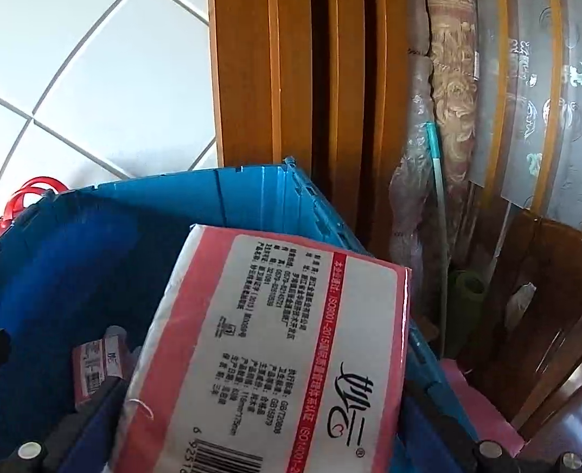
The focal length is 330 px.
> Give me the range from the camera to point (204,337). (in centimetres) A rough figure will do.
9 centimetres
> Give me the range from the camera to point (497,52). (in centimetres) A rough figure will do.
88 centimetres
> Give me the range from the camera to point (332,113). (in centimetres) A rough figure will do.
76 centimetres
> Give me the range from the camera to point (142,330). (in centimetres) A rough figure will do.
57 centimetres
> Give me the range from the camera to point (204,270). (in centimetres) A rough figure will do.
10 centimetres
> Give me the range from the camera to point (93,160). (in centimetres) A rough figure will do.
68 centimetres
